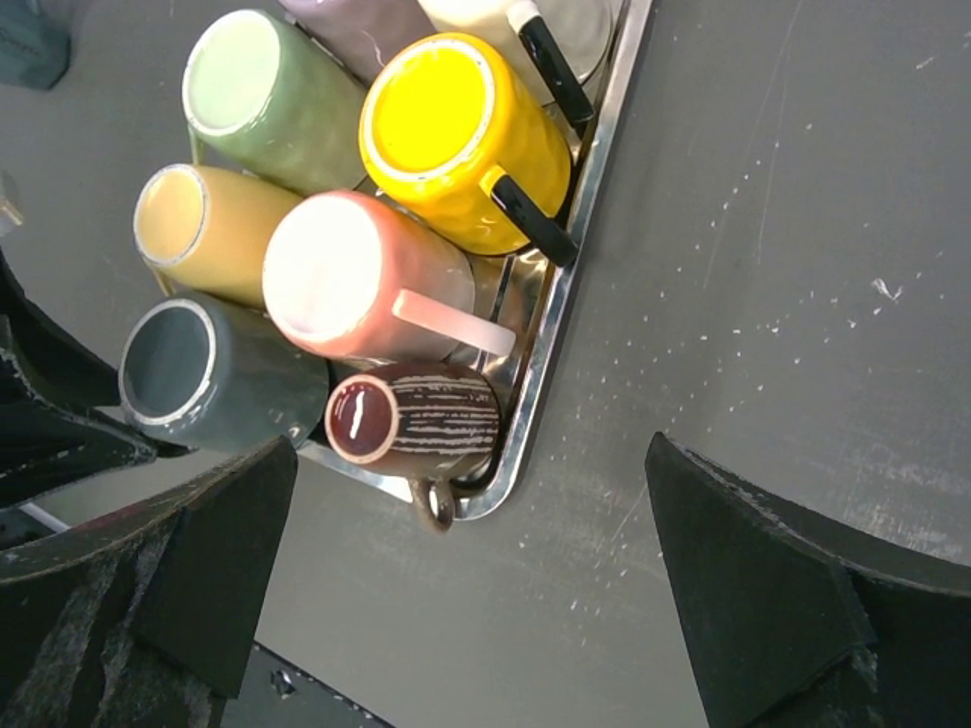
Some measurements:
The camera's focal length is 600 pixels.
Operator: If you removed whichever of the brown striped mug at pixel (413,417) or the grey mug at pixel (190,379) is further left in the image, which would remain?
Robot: the brown striped mug
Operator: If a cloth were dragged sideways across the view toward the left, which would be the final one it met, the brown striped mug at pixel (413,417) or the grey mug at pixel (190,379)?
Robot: the grey mug
